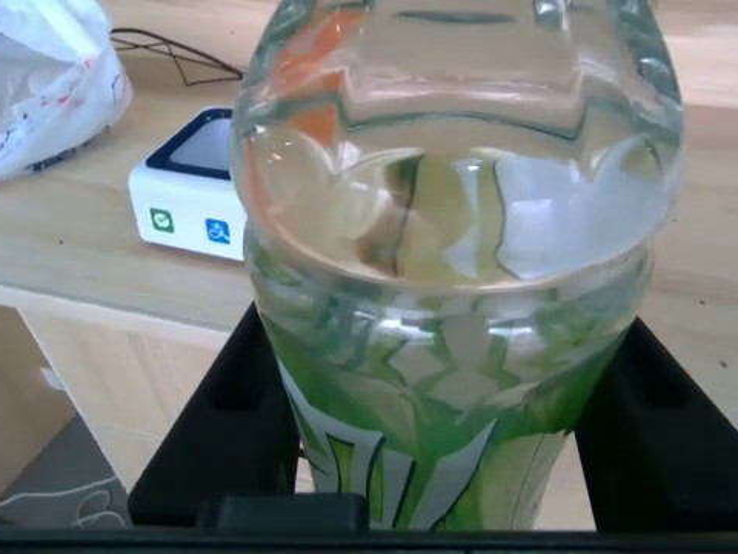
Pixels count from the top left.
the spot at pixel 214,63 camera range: 29.4 in.
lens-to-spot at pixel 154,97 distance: 25.9 in.
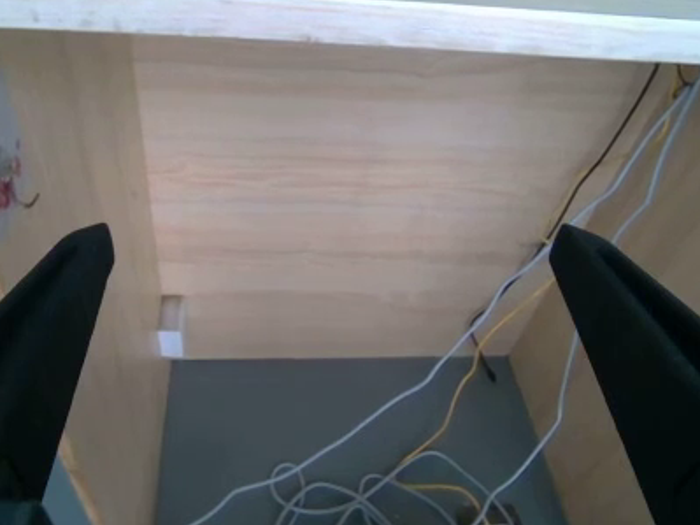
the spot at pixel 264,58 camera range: 30.4 in.
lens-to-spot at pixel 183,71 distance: 30.0 in.
